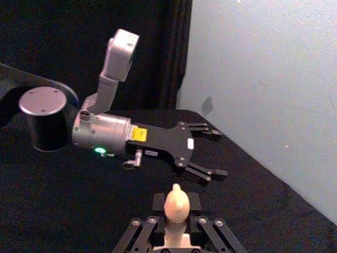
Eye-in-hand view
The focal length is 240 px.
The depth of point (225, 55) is 27.9 in.
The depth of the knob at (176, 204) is 5.5 in.
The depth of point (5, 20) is 27.2 in.
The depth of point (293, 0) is 19.4 in.
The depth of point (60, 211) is 14.5 in.
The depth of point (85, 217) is 14.4 in.
